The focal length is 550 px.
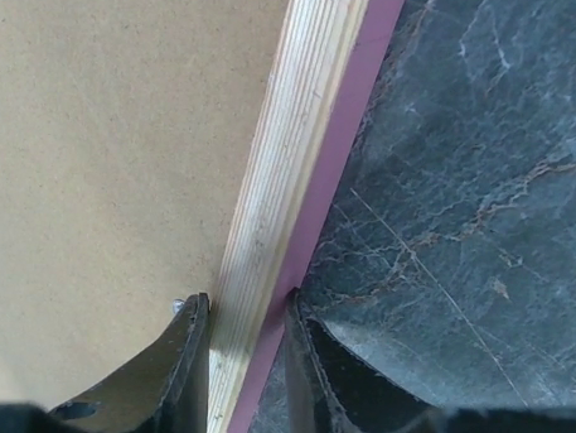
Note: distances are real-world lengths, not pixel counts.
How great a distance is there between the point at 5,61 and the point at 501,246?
0.533 feet

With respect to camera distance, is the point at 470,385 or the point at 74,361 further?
the point at 74,361

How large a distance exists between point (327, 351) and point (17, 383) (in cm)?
22.1

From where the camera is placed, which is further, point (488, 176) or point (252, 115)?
point (252, 115)

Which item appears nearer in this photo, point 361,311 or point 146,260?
point 361,311

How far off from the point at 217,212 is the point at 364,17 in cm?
6.7

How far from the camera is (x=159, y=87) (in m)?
0.149

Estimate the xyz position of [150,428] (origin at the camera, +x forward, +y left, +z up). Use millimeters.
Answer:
(62, 16, -25)

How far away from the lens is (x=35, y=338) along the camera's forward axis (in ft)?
0.765

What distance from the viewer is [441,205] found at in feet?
0.402

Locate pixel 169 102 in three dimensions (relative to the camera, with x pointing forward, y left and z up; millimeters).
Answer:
(149, 33, 31)

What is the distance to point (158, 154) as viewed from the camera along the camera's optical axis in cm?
15.7

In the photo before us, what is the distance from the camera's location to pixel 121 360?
203 mm

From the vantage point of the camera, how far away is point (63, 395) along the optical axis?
9.36 inches

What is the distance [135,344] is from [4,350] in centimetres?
10.2

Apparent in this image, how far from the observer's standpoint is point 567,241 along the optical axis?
11.2 centimetres

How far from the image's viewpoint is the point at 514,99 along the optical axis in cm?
10.8

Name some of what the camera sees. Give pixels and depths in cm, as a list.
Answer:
- pale wood rail (296, 130): 12.4 cm
